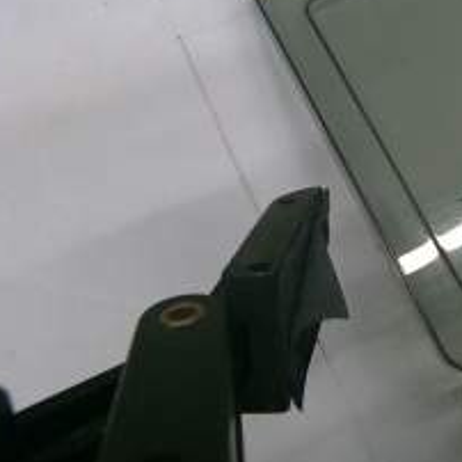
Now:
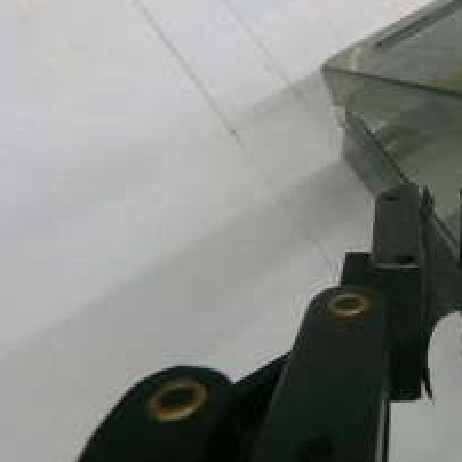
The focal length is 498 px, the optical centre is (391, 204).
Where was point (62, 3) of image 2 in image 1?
[126, 124]
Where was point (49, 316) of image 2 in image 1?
out of view
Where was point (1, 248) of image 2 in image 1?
out of view
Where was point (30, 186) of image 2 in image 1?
[51, 395]
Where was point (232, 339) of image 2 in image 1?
out of view
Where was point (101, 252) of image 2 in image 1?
out of view
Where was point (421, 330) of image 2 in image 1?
on the gripper
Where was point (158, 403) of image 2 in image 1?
on the gripper
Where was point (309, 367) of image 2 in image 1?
on the gripper
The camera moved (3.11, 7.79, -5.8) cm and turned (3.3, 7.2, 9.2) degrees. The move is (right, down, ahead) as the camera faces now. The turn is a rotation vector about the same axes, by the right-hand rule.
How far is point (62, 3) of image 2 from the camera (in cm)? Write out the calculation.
In image 1: (126, 124)
Lens distortion: small
With the camera's turn undone = (126, 124) rotated by (-3.3, -7.2, -9.2) degrees = (33, 200)
Shift in y = 200 − 3 = 197 px
Pixels from centre = 200 − 204 = -4 px
Depth = (focal length × move down − pixels from centre × move ahead) / shift = (498 × 7.79 − (-4) × (-5.8)) / 197 = (3879.42 − 23.2) / 197 = 3856.22 / 197 = 19.6 cm
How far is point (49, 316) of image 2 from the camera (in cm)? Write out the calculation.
In image 1: out of view, so can't triangulate
Estimated depth ≈ 16.1 cm
